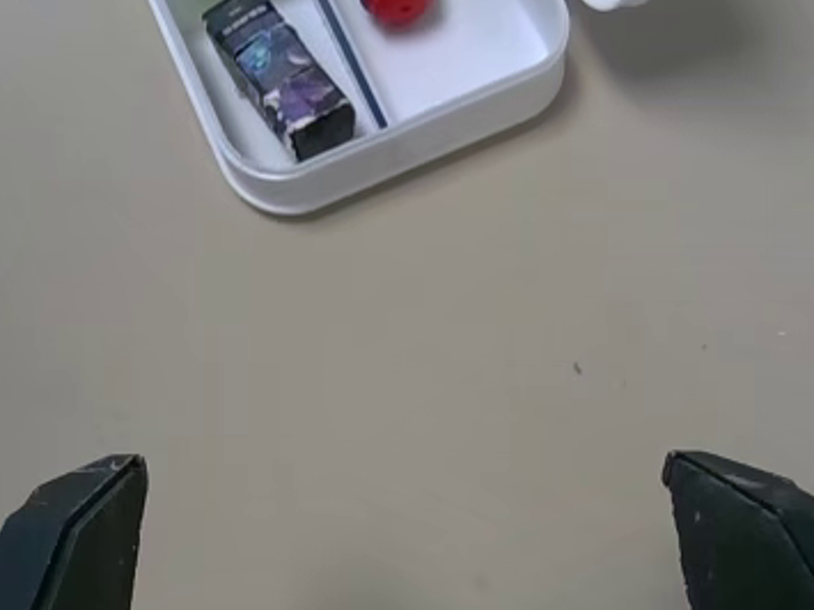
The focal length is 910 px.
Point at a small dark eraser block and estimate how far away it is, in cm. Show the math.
Pixel: (285, 67)
Opposite edges: (249, 98), (307, 53)
Size in pixels = √((307 − 249)² + (98 − 53)²) = 73 px
Real size ≈ 1.7 cm
Distance from the camera = focal length × real size ÷ size in pixels = 910 × 1.7 ÷ 73 = 21.2 cm
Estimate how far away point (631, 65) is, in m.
0.215
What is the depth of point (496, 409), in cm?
19.4
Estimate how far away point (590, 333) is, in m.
0.197
